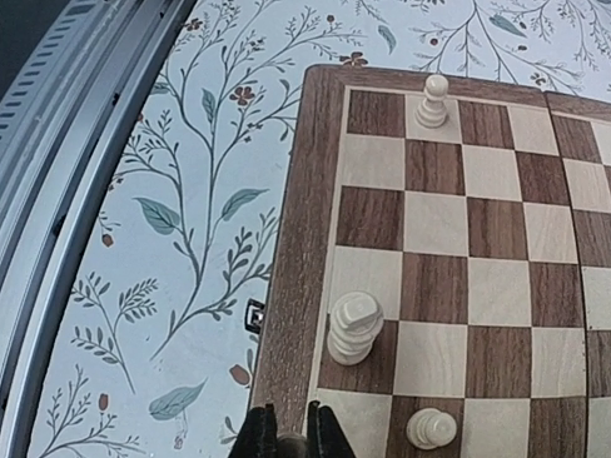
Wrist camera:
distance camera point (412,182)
7.8 inches
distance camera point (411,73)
9.0 inches
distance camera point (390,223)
7.4 inches
